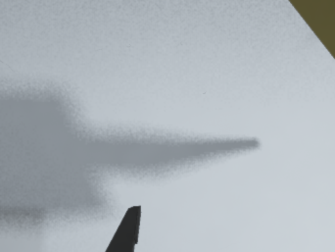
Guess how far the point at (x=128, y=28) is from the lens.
19.7 centimeters, roughly.
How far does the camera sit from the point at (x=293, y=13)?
Its depth is about 19.0 centimeters.
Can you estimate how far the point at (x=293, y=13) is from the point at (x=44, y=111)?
About 14.7 centimeters, straight-line.
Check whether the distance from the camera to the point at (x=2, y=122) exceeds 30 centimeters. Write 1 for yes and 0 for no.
0
